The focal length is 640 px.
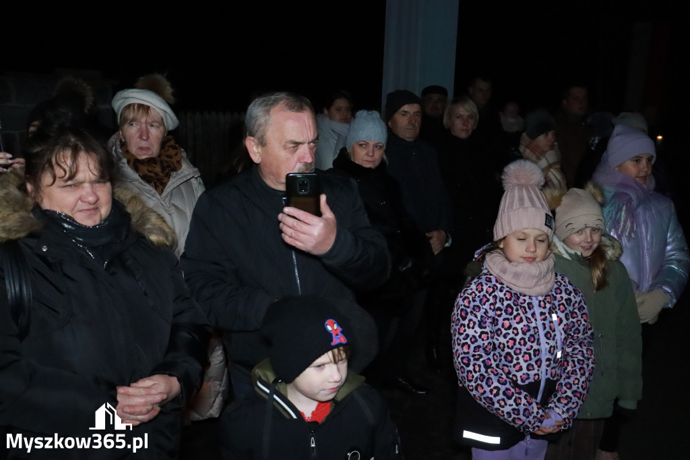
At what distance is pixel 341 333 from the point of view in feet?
7.02

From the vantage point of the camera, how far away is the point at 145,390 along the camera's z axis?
2.13 metres

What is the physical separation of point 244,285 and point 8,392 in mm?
881

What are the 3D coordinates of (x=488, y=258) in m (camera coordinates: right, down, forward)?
(0.64, 0.13, 2.86)

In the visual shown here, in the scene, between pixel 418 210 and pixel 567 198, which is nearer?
pixel 567 198

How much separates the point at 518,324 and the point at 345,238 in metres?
0.91

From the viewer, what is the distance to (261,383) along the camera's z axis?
7.26ft

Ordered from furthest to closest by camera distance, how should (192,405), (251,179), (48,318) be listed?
(192,405) > (251,179) > (48,318)

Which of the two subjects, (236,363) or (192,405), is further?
(192,405)

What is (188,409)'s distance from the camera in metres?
4.00

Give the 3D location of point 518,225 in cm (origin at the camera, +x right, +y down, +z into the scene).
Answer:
(78, -2, 288)

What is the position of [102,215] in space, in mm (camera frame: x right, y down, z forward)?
(-854, -51, 2250)

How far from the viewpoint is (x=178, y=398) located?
2.27 metres

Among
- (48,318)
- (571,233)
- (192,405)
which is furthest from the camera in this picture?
(192,405)

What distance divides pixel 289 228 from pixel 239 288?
346mm

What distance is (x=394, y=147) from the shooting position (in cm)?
459

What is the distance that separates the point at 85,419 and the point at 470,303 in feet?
5.10

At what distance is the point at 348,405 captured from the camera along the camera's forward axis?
7.30 ft

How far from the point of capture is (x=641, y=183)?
3818mm

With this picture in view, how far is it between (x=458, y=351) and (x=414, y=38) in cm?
568

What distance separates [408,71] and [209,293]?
19.2 ft

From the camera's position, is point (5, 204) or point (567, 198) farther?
point (567, 198)

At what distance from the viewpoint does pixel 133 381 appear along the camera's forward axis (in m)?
2.19
